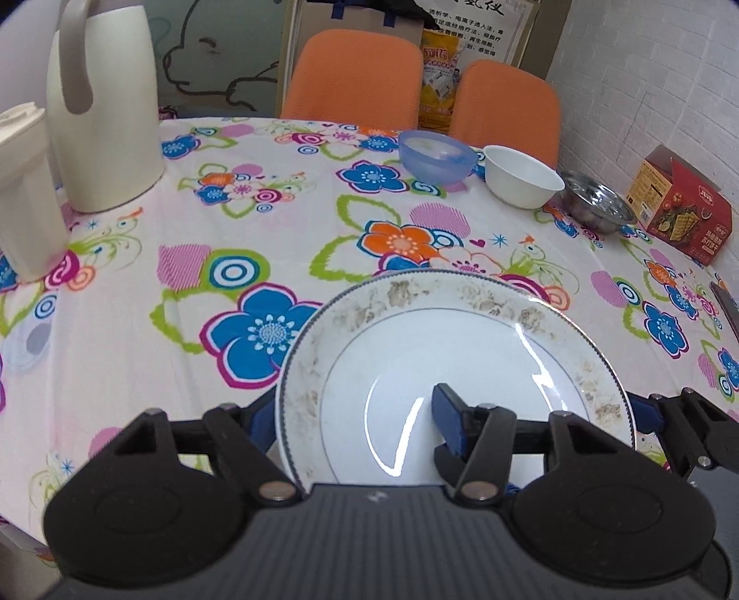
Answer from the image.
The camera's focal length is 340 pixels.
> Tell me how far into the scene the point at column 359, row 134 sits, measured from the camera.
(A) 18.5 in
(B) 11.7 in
(A) 18.5 in
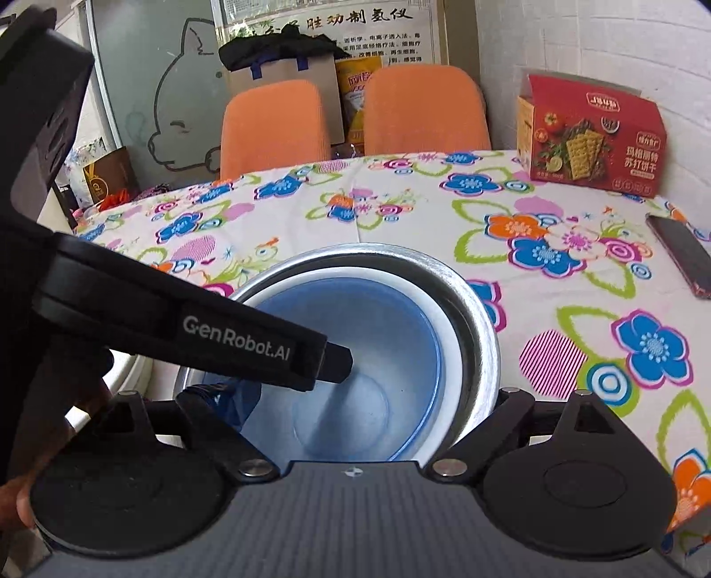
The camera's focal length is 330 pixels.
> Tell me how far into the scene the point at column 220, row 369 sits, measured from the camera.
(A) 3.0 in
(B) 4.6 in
(A) 3.0 in
